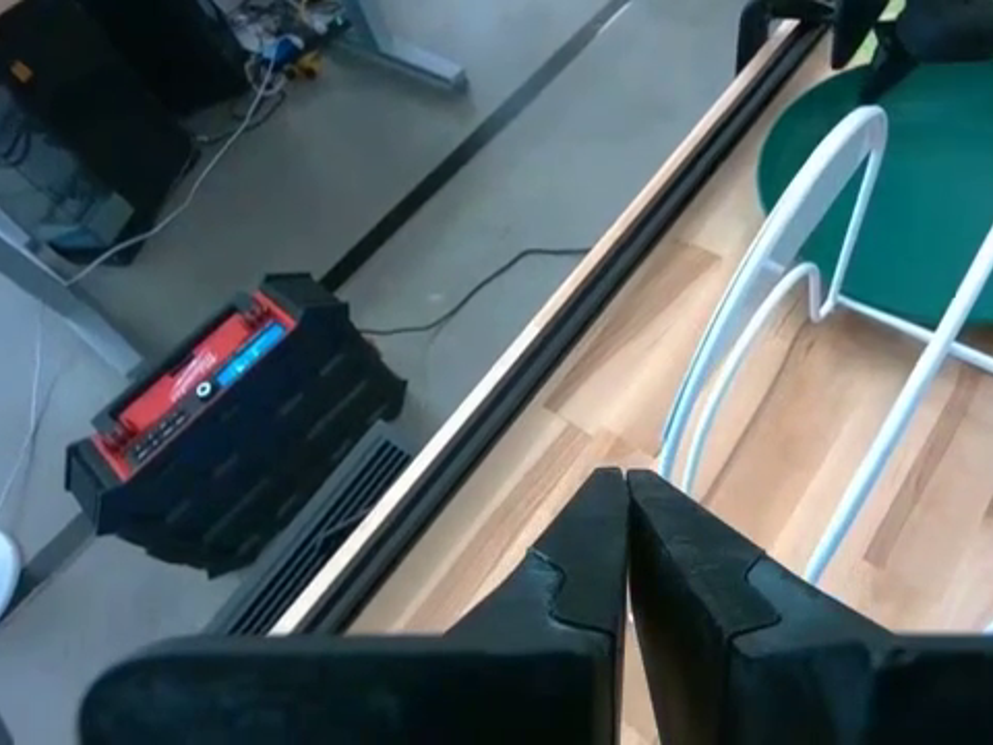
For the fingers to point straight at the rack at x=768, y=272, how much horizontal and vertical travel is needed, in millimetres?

Just 57 millimeters to the right and 13 millimeters up.

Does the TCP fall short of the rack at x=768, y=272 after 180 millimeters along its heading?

No

